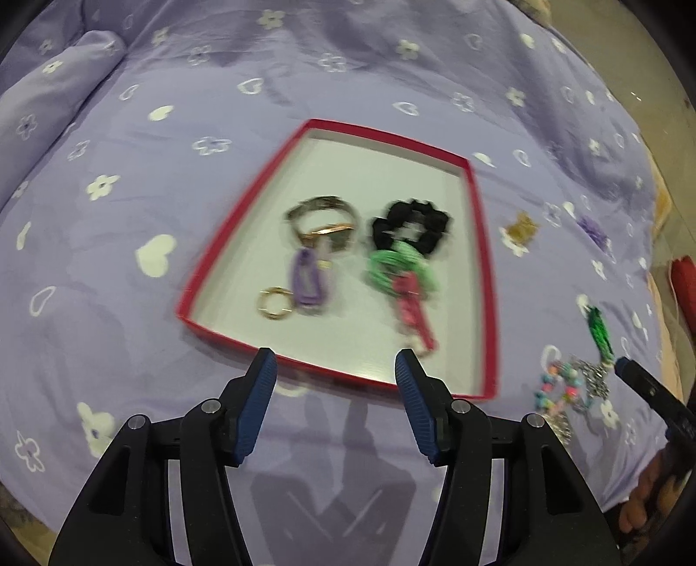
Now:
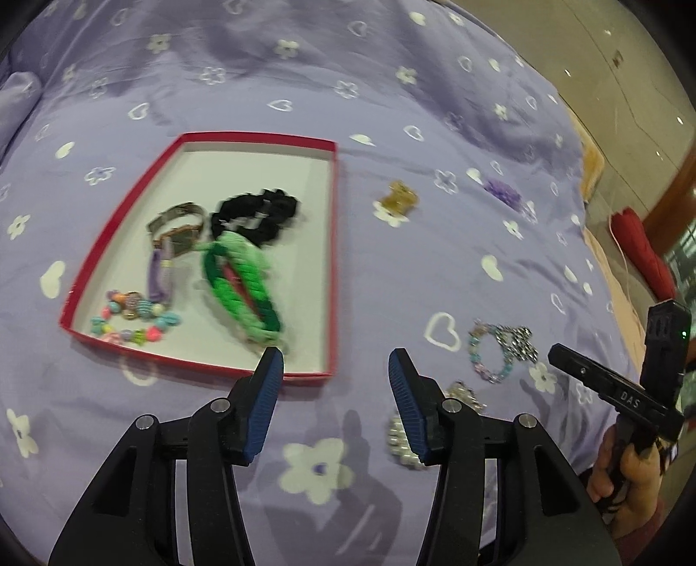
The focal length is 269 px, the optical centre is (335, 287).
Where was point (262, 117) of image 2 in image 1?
[389, 117]
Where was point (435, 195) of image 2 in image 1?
[546, 228]
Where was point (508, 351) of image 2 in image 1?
[590, 386]
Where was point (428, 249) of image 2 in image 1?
[542, 283]
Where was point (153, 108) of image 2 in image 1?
[269, 85]
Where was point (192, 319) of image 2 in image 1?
[349, 328]
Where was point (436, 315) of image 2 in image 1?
[547, 347]
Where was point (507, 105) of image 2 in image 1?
[600, 141]
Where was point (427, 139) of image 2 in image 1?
[533, 166]
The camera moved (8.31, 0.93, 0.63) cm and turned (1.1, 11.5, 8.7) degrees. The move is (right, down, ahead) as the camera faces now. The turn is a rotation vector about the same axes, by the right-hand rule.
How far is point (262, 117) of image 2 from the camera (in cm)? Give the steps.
In image 1: (389, 117)
Lens distortion: too large to triangulate
Depth ~ 33.1 cm
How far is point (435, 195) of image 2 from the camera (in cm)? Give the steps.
In image 1: (546, 228)
Lens distortion: too large to triangulate
Depth ~ 34.4 cm
